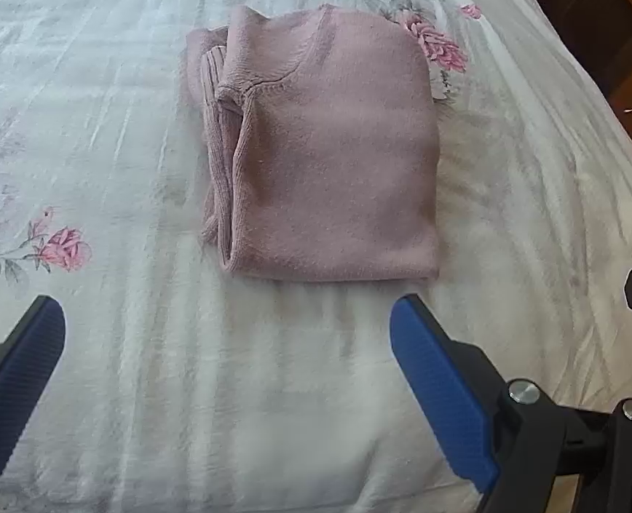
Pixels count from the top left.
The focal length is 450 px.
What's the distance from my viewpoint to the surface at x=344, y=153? 38.7cm
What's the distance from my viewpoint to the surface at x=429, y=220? 40.7cm
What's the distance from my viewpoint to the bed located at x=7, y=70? 35.8cm
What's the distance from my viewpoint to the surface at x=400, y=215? 39.1cm
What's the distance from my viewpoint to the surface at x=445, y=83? 54.5cm
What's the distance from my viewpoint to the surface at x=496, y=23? 68.5cm
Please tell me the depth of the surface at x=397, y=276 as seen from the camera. 39.4cm
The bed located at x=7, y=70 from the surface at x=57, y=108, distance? 8.8cm
